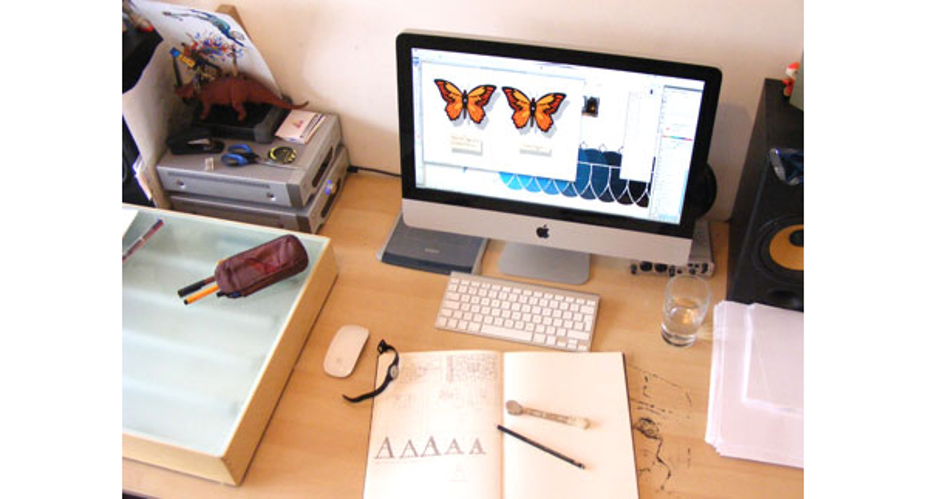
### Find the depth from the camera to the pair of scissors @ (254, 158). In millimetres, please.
1954

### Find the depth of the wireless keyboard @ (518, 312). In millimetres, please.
1828

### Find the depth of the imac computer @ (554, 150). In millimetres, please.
1735

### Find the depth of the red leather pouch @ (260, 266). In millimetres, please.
1794

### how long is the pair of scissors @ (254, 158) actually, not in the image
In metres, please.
0.141

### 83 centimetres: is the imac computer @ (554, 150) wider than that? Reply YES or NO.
NO

